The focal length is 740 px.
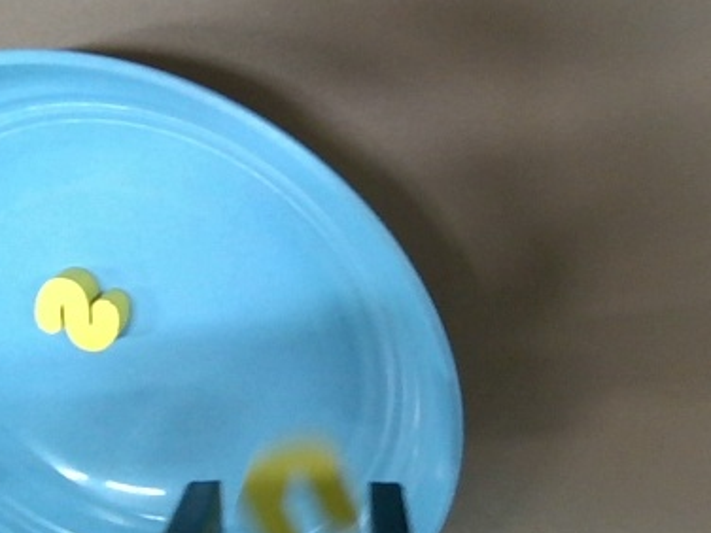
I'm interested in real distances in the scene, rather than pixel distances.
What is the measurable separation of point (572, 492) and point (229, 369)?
0.356 ft

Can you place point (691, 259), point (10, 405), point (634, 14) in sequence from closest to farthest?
point (634, 14) < point (691, 259) < point (10, 405)

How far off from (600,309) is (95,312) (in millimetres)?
137

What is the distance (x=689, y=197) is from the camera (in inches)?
7.08

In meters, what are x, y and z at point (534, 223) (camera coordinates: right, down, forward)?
(0.045, -0.011, 0.187)

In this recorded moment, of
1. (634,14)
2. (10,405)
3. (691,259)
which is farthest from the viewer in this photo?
(10,405)

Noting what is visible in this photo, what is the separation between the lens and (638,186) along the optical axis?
180 millimetres

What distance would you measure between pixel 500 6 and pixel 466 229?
5.5 centimetres

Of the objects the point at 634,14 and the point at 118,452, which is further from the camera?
the point at 118,452

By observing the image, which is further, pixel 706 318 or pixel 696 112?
pixel 706 318

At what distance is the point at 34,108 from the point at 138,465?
11.5 cm

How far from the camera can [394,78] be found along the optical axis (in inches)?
6.87

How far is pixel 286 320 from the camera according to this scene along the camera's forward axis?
19.9 centimetres

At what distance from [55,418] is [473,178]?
14.6 centimetres

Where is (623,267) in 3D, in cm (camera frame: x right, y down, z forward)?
(6.9, 0.0, 18.9)

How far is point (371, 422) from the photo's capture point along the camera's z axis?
0.21 metres

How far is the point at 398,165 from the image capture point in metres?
0.18

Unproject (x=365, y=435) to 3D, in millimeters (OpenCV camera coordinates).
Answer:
(3, 48, 211)

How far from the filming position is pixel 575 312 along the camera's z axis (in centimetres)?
19.6

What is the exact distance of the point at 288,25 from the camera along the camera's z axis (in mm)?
172

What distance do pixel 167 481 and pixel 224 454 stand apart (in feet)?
0.08

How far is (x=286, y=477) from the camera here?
222 mm

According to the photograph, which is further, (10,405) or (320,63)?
(10,405)
